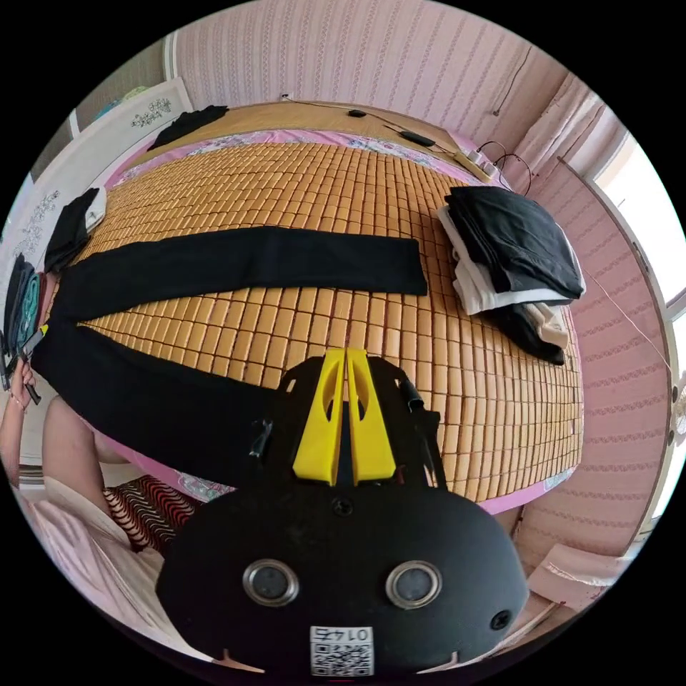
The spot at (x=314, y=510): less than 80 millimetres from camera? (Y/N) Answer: Y
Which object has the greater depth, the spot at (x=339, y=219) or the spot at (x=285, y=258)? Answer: The more distant is the spot at (x=339, y=219).
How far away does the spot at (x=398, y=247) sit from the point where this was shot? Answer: Roughly 315 millimetres from the viewpoint.
